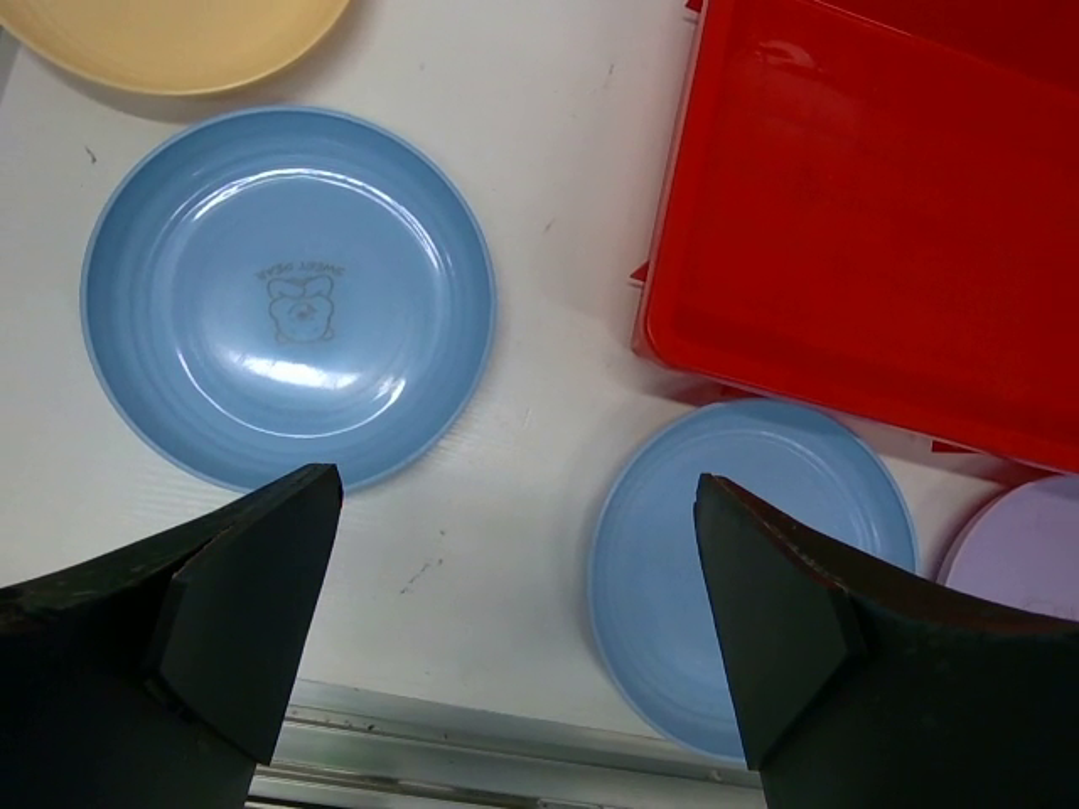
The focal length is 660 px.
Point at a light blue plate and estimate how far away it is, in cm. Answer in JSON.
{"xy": [290, 282], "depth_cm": 35.0}
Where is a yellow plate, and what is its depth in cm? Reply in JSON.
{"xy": [144, 46], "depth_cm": 34.1}
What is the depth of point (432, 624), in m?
0.355
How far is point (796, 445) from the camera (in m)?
0.389
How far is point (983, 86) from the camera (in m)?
0.438
